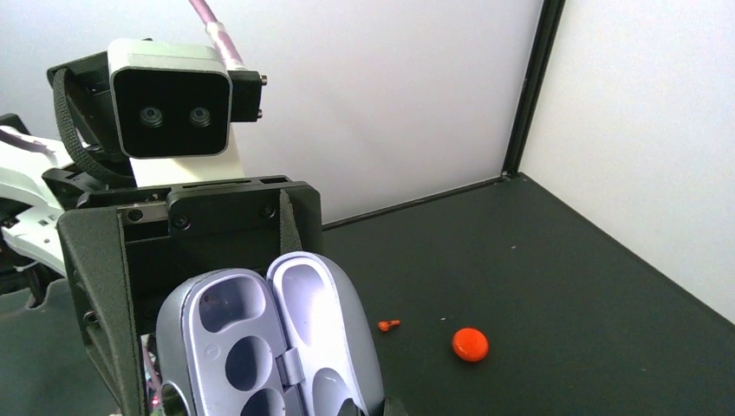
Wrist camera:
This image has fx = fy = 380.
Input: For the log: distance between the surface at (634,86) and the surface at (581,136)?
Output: Around 14.1 cm, point to point.
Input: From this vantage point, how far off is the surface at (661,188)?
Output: Maybe 64.5 cm.
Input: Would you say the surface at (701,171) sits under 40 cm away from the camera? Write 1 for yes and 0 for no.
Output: 0
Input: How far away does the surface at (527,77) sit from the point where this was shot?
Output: 83.5 cm from the camera.
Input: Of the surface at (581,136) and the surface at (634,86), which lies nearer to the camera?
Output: Going with the surface at (634,86).
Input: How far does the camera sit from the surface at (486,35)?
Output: It's roughly 74.3 cm from the lens.
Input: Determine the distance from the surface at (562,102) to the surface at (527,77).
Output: I'd say 9.8 cm.
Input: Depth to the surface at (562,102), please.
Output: It's roughly 79.2 cm from the lens.
